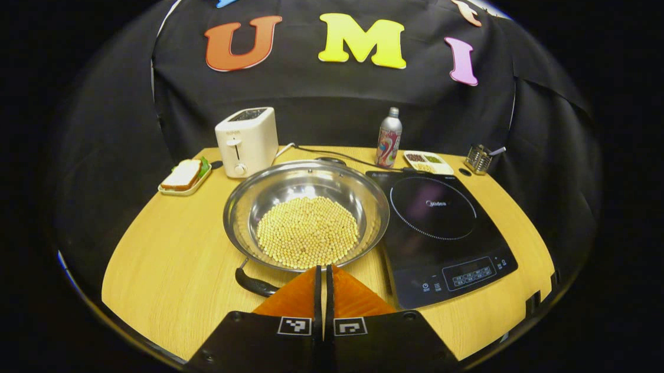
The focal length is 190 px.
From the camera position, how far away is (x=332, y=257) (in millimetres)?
266

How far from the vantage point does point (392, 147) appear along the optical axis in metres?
0.480

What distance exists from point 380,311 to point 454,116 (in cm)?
89.2

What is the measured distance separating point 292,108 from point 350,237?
0.572 m

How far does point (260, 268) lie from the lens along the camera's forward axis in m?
0.247

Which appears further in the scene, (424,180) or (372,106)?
(372,106)

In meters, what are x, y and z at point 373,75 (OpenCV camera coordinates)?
(0.157, -0.477, 0.583)

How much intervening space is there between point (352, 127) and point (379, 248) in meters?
0.566

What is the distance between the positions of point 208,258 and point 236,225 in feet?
0.310

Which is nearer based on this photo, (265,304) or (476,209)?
(265,304)

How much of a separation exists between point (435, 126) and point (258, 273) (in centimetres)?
84.4

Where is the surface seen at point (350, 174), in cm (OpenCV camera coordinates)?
(3.6, -2.7, 35.8)

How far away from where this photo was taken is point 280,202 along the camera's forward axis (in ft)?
1.172

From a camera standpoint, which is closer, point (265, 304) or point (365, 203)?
point (265, 304)

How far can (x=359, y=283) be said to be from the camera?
111 millimetres

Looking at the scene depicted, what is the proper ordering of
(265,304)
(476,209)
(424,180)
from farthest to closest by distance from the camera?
(424,180) > (476,209) > (265,304)

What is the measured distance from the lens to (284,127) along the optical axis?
678 millimetres

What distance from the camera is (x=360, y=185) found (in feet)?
1.126

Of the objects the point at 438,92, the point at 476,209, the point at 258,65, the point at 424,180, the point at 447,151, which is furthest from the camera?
the point at 447,151

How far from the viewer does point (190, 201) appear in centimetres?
35.6

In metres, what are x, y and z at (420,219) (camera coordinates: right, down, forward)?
(0.146, 0.061, 0.282)

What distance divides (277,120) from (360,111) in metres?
0.318

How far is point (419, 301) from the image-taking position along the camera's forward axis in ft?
0.537
